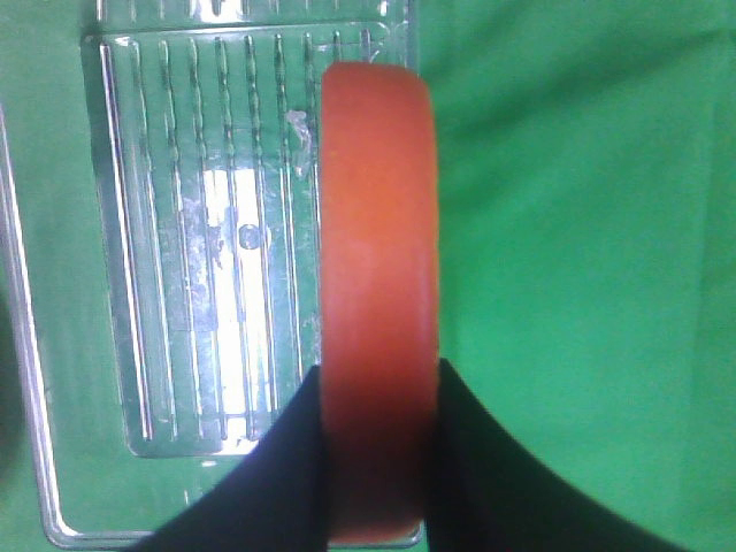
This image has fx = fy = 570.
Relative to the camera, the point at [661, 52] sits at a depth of 0.216 meters.
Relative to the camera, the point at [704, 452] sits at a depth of 0.241 meters.
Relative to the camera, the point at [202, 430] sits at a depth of 0.247 meters.
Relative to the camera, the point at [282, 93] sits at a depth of 0.223 meters.
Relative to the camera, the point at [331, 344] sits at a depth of 0.087 meters.
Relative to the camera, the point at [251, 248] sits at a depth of 0.233 meters.
